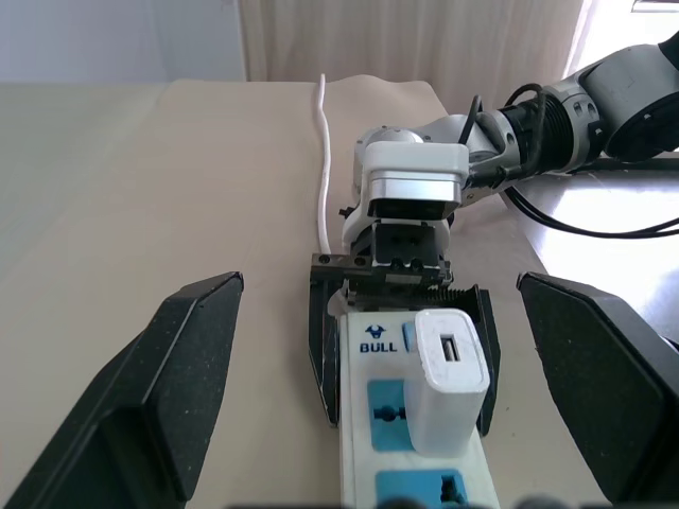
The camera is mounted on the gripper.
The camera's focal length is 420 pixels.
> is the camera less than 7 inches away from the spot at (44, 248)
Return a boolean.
false
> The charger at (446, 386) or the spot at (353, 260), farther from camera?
the spot at (353, 260)
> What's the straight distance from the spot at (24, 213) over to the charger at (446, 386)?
roughly 15.8 inches
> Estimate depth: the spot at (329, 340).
roughly 8.6 inches
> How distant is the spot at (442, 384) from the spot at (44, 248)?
roughly 13.2 inches
